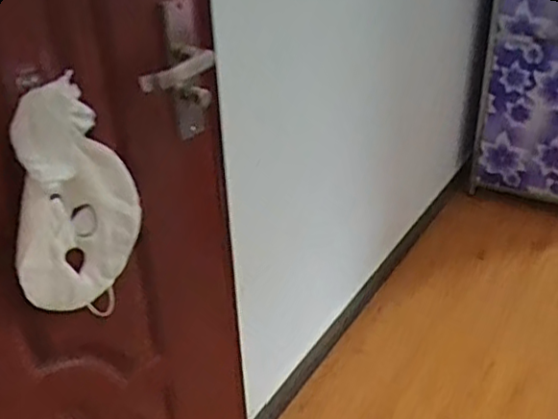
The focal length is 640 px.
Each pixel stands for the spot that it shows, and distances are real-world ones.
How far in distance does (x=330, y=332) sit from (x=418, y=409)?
13.54 inches

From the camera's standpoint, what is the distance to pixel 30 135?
709mm

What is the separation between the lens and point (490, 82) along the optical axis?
2190 mm

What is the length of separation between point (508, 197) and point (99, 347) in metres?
2.16

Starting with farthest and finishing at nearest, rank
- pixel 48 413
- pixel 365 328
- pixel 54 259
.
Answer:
pixel 365 328, pixel 48 413, pixel 54 259

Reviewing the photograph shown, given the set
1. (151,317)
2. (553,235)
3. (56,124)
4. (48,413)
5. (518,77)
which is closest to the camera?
(56,124)

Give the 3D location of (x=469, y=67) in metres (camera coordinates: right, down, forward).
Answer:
(0.620, -0.462, 2.063)

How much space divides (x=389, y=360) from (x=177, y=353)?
0.99 meters

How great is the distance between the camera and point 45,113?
70.9 cm

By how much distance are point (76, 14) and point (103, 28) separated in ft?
0.12

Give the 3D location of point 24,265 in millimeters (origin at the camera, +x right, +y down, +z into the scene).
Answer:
(-293, 65, 744)

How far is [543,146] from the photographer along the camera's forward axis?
2.44m

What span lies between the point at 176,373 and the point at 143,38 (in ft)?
1.92

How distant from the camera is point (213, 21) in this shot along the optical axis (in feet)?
3.33

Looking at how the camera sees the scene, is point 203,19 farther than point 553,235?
No

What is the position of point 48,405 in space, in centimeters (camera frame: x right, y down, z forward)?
(-32.4, 27.5, 90.8)

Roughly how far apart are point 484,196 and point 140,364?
6.466ft

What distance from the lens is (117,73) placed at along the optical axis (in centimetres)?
80.8

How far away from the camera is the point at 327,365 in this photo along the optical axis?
6.304ft

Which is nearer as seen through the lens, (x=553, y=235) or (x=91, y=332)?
(x=91, y=332)

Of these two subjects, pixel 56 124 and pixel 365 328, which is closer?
pixel 56 124

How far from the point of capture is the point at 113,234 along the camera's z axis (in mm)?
863

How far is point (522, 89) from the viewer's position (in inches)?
91.70
